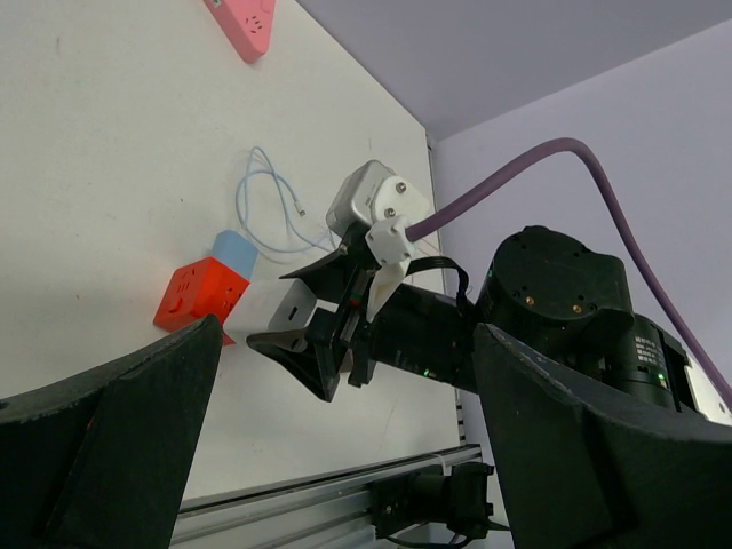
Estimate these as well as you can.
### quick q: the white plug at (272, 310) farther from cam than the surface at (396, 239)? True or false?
True.

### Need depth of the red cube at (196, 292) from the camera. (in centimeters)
Roughly 38.0 centimetres.

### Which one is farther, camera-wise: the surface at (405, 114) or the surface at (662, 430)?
The surface at (405, 114).

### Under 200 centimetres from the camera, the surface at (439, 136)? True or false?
True.

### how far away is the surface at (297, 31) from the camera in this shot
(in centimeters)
Roughly 68.2 centimetres.

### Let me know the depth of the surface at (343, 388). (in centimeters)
Roughly 59.7 centimetres.

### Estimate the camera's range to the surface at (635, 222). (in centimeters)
Roughly 81.2 centimetres.

